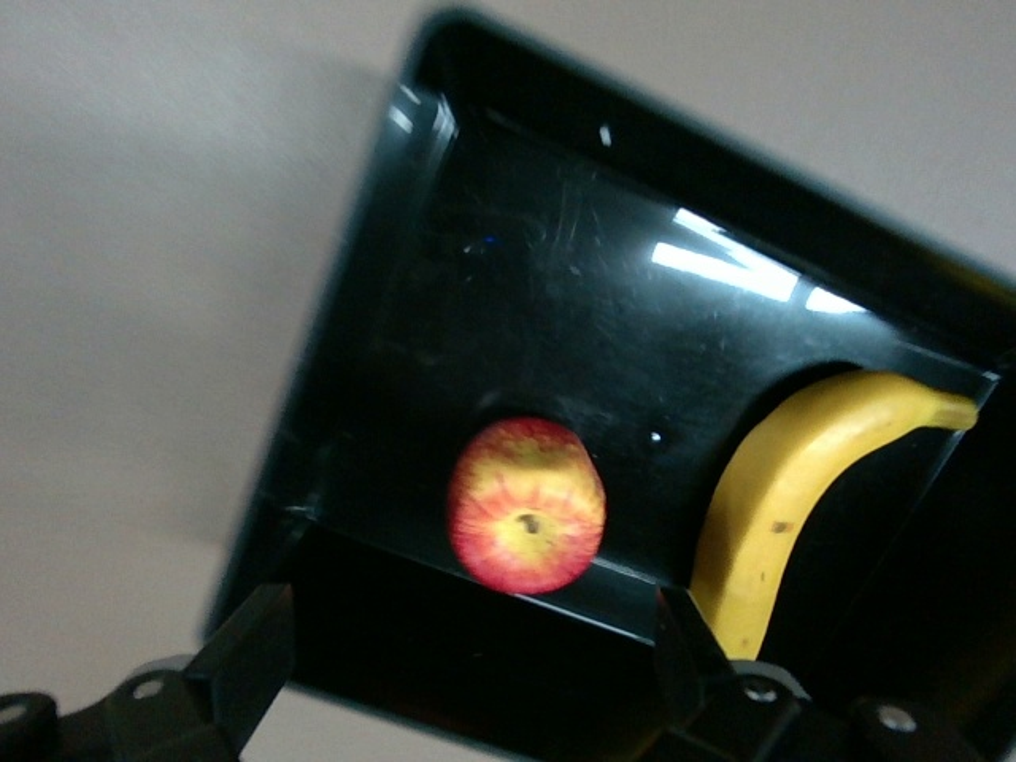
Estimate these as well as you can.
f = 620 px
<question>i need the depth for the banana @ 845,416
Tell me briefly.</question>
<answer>28.1 centimetres or so.</answer>
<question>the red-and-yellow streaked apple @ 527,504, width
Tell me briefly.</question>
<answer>Best guess: 6.6 centimetres.</answer>
